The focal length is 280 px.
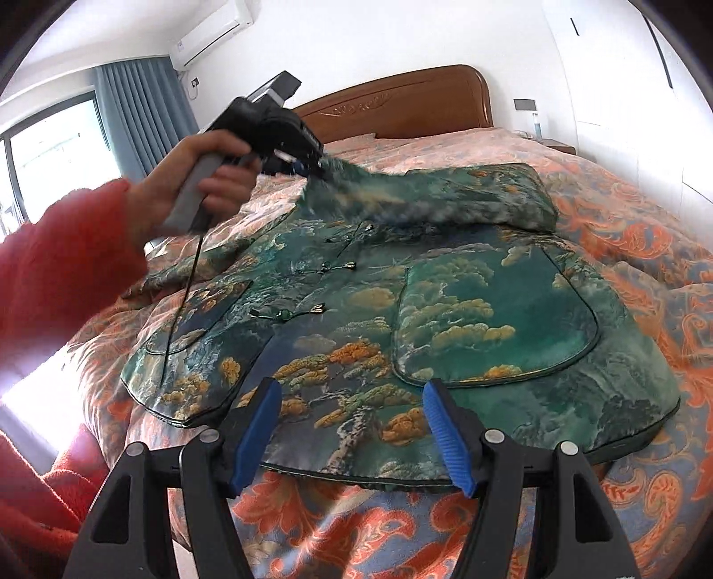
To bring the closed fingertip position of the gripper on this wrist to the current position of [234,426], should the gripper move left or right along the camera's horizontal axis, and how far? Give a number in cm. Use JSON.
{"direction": "left", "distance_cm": 4.0}

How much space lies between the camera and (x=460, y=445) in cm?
7.2

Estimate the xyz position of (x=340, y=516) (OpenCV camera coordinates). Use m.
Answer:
(-0.007, 0.123, 0.127)

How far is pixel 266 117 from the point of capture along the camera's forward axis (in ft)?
0.69

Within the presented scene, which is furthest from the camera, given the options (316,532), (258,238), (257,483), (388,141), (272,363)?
(388,141)

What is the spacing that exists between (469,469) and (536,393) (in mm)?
73

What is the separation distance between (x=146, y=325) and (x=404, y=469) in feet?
1.86

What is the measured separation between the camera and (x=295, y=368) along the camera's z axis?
0.19m

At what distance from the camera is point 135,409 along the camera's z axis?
25.8 centimetres

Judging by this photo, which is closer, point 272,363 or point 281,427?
point 281,427

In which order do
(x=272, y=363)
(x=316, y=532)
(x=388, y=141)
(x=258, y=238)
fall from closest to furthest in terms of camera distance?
(x=316, y=532), (x=272, y=363), (x=258, y=238), (x=388, y=141)

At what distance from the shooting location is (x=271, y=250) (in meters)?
0.43

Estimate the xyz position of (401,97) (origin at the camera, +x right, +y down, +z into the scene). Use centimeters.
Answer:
(34.1, -144.4, 145.2)

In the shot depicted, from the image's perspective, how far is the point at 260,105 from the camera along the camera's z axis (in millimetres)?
205

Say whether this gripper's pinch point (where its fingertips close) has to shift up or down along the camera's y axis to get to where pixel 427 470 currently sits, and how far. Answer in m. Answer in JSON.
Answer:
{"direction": "down", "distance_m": 0.036}

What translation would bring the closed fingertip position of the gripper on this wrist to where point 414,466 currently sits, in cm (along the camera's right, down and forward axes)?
(2.7, 3.6, -2.1)

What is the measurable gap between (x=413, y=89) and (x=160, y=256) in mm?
1825

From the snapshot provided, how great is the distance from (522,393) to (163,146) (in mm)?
2652

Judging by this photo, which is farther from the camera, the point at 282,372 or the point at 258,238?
the point at 258,238

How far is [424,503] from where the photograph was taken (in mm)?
113

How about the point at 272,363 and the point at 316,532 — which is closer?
the point at 316,532

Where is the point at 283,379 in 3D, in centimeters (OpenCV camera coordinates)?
(-4.7, 4.9, 18.0)

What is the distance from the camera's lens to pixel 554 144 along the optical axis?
1.24 metres

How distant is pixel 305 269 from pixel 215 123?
20.2 centimetres

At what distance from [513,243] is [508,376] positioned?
0.537 ft

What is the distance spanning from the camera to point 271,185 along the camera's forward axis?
149.2 cm

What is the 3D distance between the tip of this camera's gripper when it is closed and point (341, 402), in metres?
0.03
